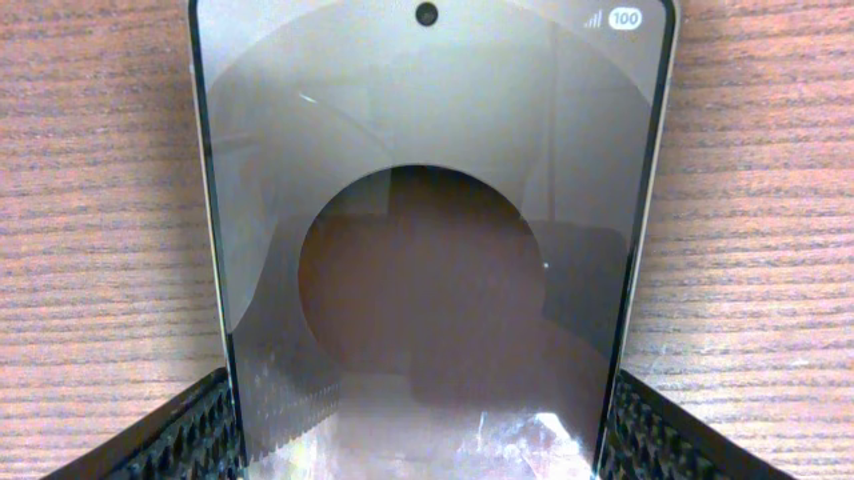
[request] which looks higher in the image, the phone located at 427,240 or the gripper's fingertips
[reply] the phone located at 427,240
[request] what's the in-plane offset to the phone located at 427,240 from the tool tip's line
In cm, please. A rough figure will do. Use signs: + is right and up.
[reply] (+0, +4)
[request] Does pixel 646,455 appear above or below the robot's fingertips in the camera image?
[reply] below
